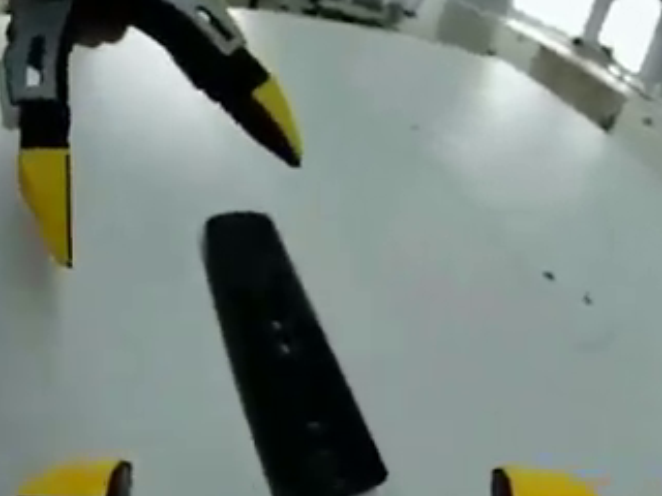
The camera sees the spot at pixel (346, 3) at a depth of 105 inches.
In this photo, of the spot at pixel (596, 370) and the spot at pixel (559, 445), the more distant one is the spot at pixel (596, 370).
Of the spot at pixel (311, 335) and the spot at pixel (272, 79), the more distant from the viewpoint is the spot at pixel (272, 79).
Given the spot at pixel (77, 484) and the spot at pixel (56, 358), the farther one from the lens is the spot at pixel (56, 358).
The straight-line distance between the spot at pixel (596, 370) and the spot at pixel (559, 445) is 3 inches.
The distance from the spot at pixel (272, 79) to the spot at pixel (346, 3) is 115 inches.
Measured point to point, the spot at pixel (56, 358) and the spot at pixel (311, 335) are 4 inches apart.
